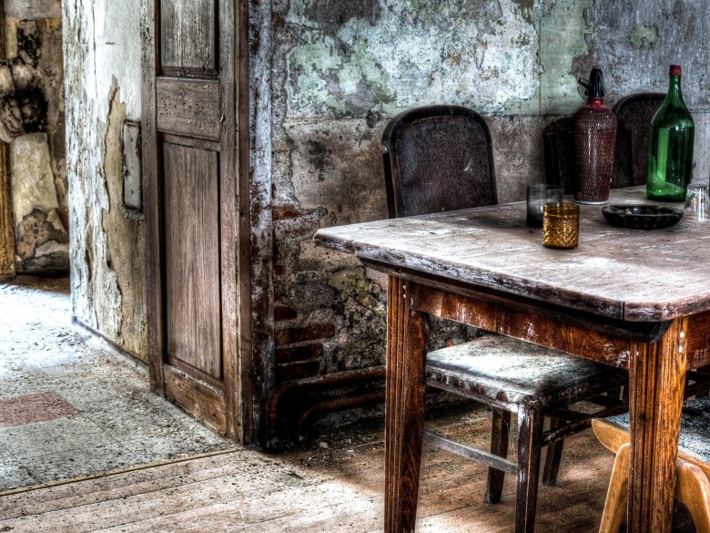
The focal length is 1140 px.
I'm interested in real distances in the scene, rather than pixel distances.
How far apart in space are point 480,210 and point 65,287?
3687 mm

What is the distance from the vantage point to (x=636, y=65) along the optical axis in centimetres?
456

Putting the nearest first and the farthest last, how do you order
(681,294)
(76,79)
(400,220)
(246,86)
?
(681,294)
(400,220)
(246,86)
(76,79)

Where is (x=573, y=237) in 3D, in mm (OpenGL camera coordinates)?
(512, 67, -2645)

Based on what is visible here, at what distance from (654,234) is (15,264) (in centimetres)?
446

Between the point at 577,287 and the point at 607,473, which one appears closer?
the point at 577,287

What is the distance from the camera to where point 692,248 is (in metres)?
2.68

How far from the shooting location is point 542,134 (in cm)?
436

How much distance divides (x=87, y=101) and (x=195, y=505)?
2.21 m

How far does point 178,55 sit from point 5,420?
4.64 feet

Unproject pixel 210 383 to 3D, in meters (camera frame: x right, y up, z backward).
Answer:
(-0.49, -0.40, -4.13)

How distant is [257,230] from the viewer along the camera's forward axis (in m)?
3.81

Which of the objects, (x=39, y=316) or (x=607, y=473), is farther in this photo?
(x=39, y=316)

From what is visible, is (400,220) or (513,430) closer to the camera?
(400,220)

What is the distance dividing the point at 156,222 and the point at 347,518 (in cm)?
159

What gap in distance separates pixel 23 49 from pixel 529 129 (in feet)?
10.5

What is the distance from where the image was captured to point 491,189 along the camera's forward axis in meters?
3.78

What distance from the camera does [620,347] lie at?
226 centimetres

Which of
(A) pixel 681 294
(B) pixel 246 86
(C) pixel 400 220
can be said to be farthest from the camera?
(B) pixel 246 86

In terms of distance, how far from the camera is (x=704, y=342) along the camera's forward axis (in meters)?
2.34

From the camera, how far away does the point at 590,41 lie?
14.5 feet

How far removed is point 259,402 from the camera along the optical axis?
390 centimetres

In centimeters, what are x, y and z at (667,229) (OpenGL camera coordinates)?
(83, 10, -295)
